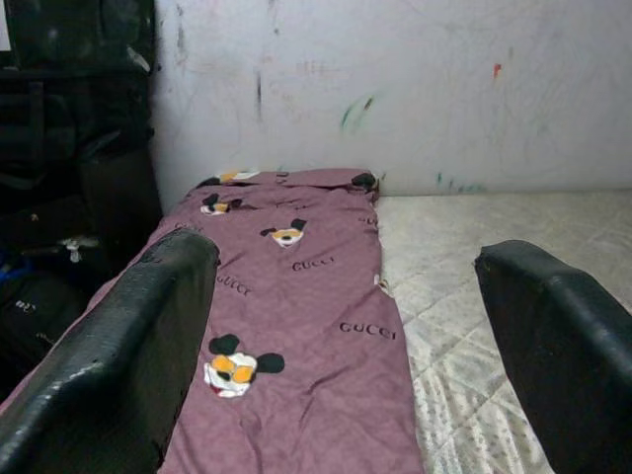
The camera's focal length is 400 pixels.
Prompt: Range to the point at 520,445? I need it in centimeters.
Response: 51.4 cm.

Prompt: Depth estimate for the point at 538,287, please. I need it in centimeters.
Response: 7.7 cm.

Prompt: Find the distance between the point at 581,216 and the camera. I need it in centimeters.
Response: 112.8 cm.

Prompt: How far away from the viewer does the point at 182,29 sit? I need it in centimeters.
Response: 119.2 cm.

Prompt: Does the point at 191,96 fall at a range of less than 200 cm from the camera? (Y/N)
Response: Y.

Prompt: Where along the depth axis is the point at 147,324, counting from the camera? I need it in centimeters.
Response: 6.3 cm.

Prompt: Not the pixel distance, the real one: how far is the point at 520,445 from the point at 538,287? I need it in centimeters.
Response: 55.3 cm.

